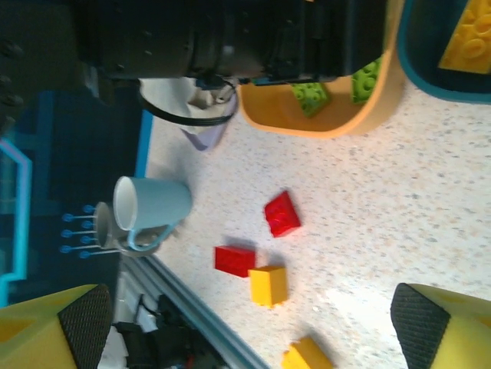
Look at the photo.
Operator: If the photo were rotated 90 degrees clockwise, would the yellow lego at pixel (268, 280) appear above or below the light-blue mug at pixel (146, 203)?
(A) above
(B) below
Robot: B
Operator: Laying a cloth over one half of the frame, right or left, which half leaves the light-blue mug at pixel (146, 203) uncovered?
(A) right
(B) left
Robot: A
